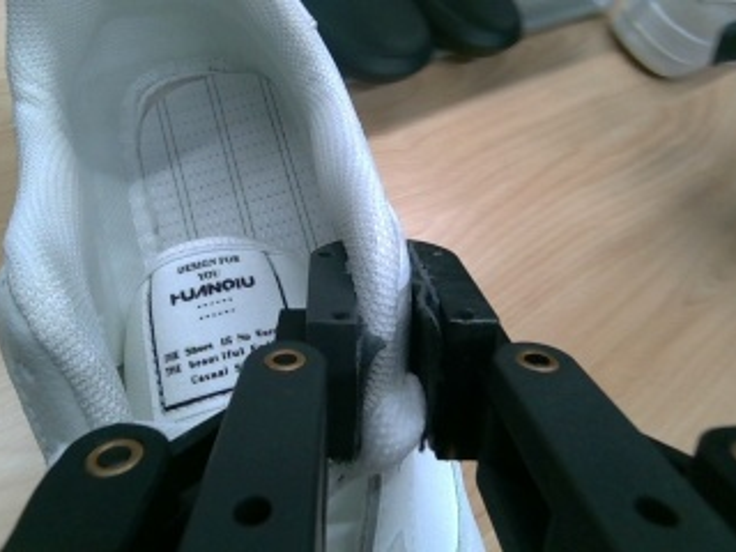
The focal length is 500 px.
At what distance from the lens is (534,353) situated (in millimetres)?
78

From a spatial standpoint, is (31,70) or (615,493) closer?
(615,493)

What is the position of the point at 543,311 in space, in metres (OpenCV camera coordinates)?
(0.102, 0.021, 0.299)

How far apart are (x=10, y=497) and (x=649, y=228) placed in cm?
40.2

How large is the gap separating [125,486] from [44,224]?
0.066m

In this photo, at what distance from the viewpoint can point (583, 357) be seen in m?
0.296

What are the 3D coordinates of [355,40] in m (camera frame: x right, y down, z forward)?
(-0.008, -0.135, 0.286)

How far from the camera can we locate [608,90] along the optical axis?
1.413ft

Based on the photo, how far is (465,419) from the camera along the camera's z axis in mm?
83

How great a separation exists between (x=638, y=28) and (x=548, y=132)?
0.160m

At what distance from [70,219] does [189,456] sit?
0.064m

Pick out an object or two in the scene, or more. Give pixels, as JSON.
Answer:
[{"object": "white sneaker", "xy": [189, 231]}]

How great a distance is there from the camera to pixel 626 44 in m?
0.455

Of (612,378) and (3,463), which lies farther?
(612,378)

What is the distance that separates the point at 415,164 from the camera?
312mm

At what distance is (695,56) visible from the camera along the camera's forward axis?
446 mm

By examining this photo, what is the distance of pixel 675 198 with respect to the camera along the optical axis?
15.68 inches

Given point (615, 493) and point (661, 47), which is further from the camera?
point (661, 47)
